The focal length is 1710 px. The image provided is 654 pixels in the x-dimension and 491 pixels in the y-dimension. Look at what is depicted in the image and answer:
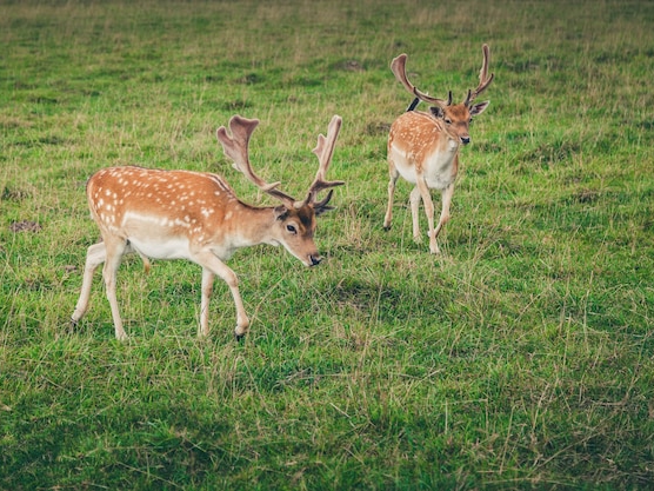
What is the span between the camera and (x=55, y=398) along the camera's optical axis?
9.26m

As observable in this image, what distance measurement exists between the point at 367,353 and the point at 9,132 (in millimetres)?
12652

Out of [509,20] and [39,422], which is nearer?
[39,422]

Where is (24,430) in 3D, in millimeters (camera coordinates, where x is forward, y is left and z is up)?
(8673, 1542, -940)

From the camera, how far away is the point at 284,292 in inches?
473

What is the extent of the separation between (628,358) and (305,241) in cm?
203

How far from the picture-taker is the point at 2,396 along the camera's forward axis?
923 centimetres

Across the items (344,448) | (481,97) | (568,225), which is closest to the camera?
(344,448)

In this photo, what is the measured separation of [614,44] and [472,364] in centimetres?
2079

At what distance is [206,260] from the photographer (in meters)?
10.4

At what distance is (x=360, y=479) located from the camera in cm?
783

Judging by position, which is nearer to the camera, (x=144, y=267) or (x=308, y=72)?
(x=144, y=267)

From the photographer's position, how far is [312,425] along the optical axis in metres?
8.62

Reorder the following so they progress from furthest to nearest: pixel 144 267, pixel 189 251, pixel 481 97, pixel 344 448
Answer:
pixel 481 97 → pixel 144 267 → pixel 189 251 → pixel 344 448

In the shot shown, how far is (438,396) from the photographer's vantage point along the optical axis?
30.5ft

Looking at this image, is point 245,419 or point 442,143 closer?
point 245,419

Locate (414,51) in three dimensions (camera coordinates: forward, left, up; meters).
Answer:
(31.24, -1.60, 3.55)

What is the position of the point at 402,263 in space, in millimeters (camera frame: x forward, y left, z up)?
(12889, -573, -133)

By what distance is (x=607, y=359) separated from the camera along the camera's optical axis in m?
9.93

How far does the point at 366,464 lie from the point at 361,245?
6.17 meters

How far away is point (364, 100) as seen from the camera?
958 inches

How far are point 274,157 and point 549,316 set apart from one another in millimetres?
8514

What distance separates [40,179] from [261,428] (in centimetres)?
975
